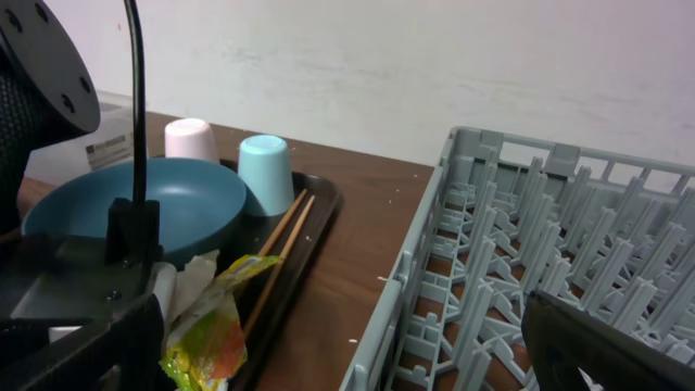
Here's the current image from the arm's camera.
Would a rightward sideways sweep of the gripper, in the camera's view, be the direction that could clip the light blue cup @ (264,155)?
no
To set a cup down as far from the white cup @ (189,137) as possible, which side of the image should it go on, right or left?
right
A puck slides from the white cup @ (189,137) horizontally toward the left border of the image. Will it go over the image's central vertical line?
no
